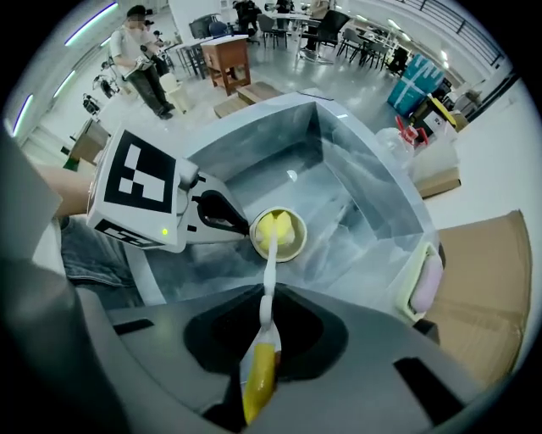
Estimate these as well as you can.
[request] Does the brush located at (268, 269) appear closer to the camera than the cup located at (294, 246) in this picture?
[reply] yes
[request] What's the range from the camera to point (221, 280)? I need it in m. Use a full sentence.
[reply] Point (221, 280) is at a depth of 0.252 metres.
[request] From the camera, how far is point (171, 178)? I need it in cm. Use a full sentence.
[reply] Measured from the camera, point (171, 178) is 9.1 centimetres away.
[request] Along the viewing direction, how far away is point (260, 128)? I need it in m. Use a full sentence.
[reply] From the lens, point (260, 128) is about 0.206 metres away.
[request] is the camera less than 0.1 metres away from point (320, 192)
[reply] no
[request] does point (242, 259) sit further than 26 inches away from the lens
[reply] no
